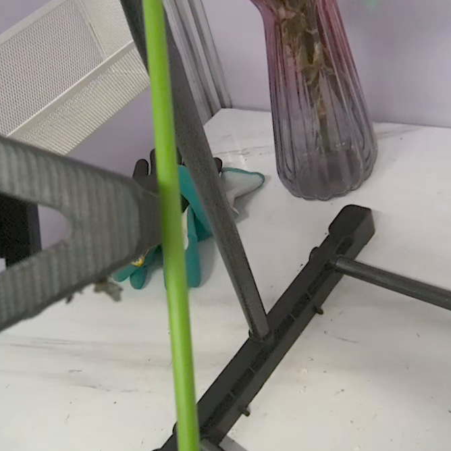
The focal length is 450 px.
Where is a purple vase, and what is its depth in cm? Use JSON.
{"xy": [327, 149], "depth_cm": 44.3}
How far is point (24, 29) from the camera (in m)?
0.496
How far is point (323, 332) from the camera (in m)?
0.374
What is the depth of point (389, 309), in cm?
36.5
